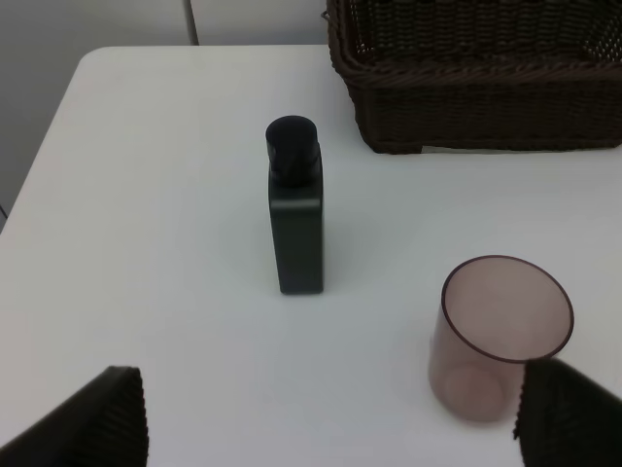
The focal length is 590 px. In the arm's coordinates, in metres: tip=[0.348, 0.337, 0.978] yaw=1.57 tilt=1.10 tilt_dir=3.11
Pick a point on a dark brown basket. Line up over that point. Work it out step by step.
Dark brown basket: at (519, 75)
Going straight down, the gripper lands: below the picture
Offset right in the picture ≈ 0.158 m
Offset up in the picture ≈ 0.317 m
Picture right, in the arm's axes = (cos(yaw), sin(yaw)) = (cos(1.57), sin(1.57)) = (0.001, 1.000)
Picture up, in the arm's axes = (-sin(yaw), cos(yaw)) = (-1.000, 0.001)
Move = offset right · picture right + offset up · picture up = 0.158 · (0.001, 1.000) + 0.317 · (-1.000, 0.001) = (-0.317, 0.158) m
Target = tip + move = (0.348, 0.337) + (-0.317, 0.158) = (0.031, 0.495) m
Length of the move = √((-0.317)² + 0.158²) = 0.354 m
Lined up to begin with (within 0.02 m)? 0.354 ≥ 0.02, so no
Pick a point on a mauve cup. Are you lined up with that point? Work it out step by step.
Mauve cup: at (506, 315)
Going straight down, the gripper lands: below the picture
Offset right in the picture ≈ 0.121 m
Offset up in the picture ≈ 0.132 m
Picture right, in the arm's axes = (cos(yaw), sin(yaw)) = (cos(1.57), sin(1.57)) = (0.001, 1.000)
Picture up, in the arm's axes = (-sin(yaw), cos(yaw)) = (-1.000, 0.001)
Move = offset right · picture right + offset up · picture up = 0.121 · (0.001, 1.000) + 0.132 · (-1.000, 0.001) = (-0.132, 0.121) m
Target = tip + move = (0.348, 0.337) + (-0.132, 0.121) = (0.216, 0.458) m
Length of the move = √((-0.132)² + 0.121²) = 0.179 m
Lined up (within 0.02 m)? 0.179 ≥ 0.02, so no
